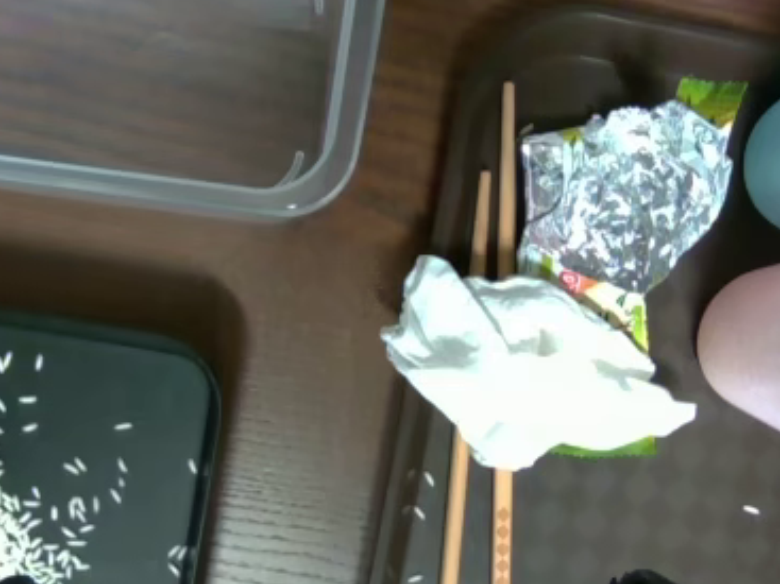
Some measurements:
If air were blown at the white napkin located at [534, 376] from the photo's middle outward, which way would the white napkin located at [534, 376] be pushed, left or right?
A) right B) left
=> A)
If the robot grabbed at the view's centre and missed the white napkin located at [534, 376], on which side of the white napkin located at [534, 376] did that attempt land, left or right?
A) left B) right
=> A)
